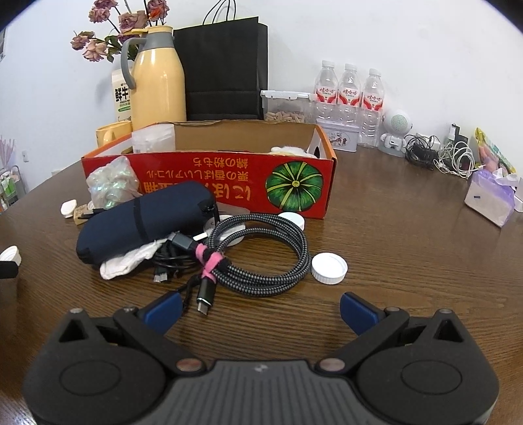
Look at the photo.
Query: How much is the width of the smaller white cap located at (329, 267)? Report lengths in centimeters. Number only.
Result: 2.9
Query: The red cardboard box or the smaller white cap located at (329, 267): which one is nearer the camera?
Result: smaller white cap
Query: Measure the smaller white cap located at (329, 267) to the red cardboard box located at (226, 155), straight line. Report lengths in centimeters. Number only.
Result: 14.7
